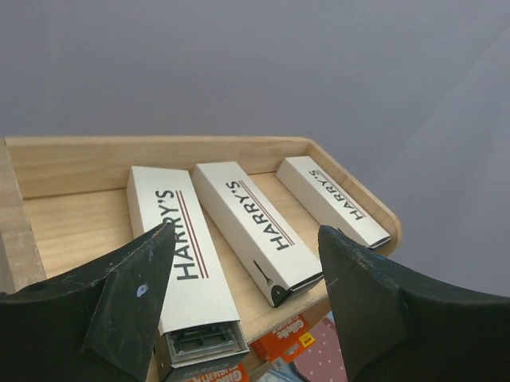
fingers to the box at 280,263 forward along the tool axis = 4.9 cm
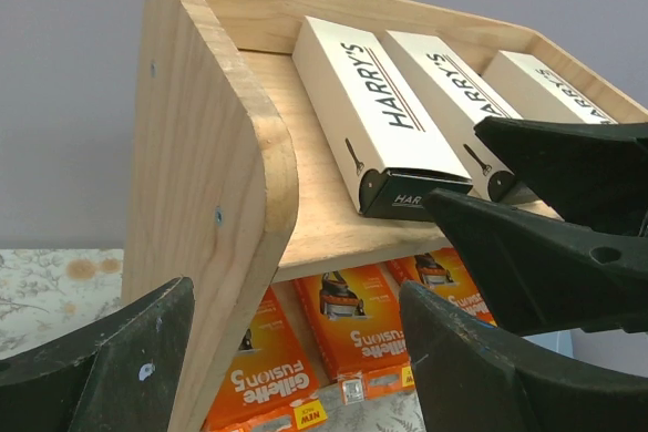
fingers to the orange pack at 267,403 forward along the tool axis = 3.6 cm
